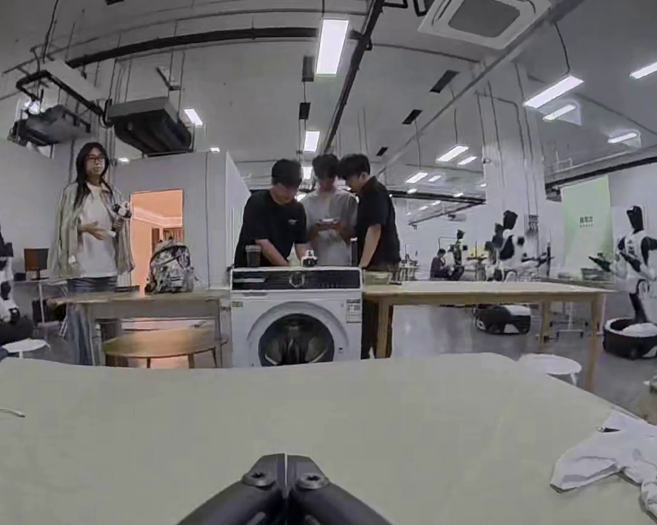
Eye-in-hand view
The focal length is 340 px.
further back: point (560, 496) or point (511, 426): point (511, 426)
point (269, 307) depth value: 1.47 m
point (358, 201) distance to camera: 2.30 m
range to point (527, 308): 4.04 m
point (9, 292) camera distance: 2.66 m
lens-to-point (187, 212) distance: 6.17 m
